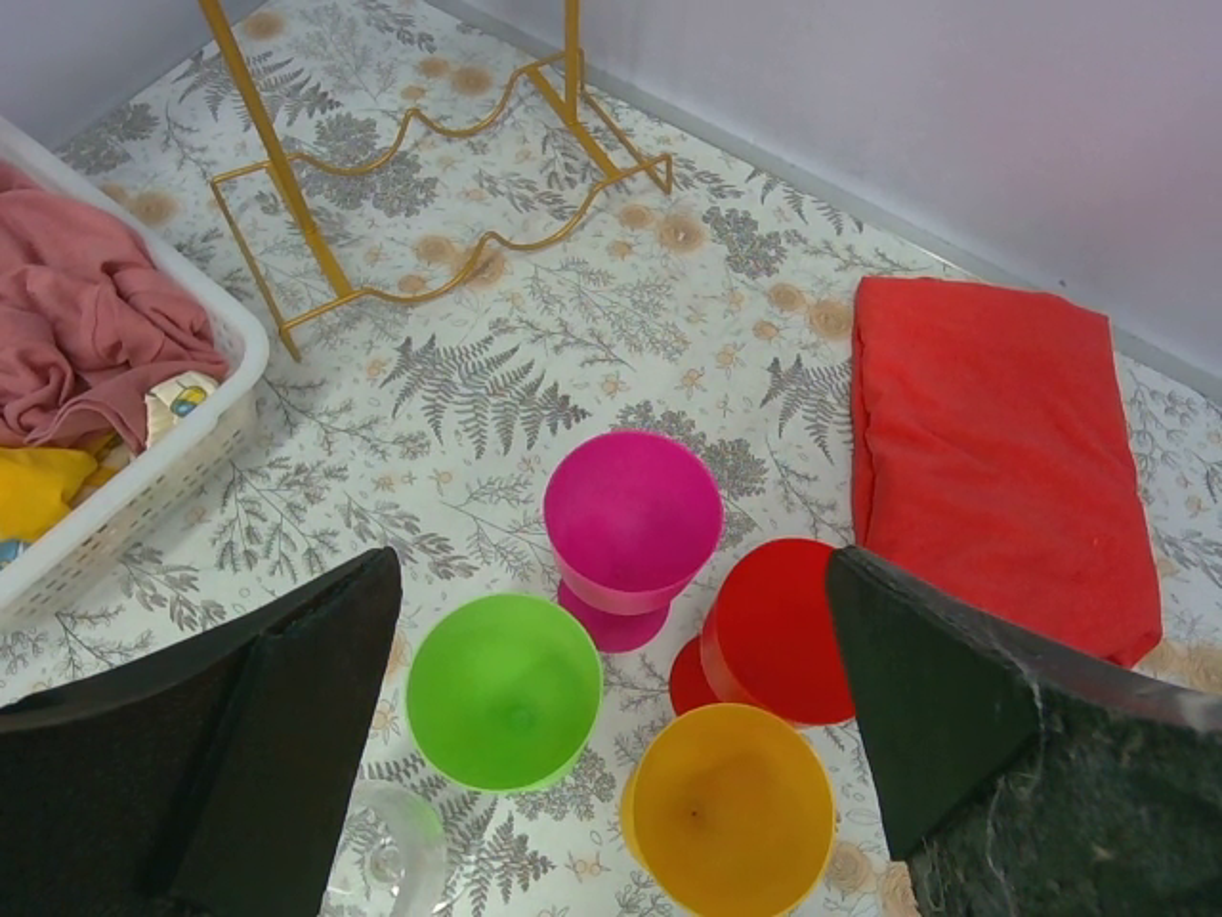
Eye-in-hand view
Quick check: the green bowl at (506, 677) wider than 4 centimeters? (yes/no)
yes

